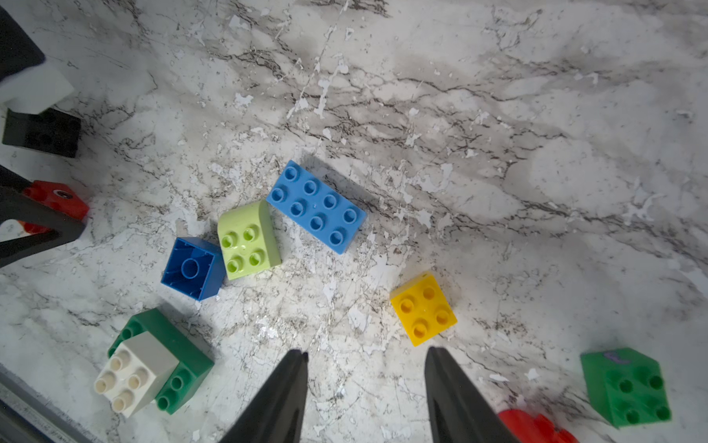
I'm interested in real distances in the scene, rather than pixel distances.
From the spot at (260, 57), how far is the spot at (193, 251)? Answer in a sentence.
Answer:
The distance separating the spot at (260, 57) and the spot at (193, 251) is roughly 14.7cm.
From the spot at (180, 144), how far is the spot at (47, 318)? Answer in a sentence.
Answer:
The distance separating the spot at (180, 144) and the spot at (47, 318) is roughly 17.3cm.
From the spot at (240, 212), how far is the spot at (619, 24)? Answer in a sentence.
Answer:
The distance separating the spot at (240, 212) and the spot at (619, 24) is roughly 29.5cm.
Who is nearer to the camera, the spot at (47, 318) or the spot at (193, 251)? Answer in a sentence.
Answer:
From the camera's viewpoint, the closer of the spot at (47, 318) and the spot at (193, 251) is the spot at (193, 251).
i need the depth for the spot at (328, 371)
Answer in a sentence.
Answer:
The picture puts the spot at (328, 371) at a depth of 19.4cm.
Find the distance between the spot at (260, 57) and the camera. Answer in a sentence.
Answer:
The spot at (260, 57) lies at roughly 20.8cm from the camera.
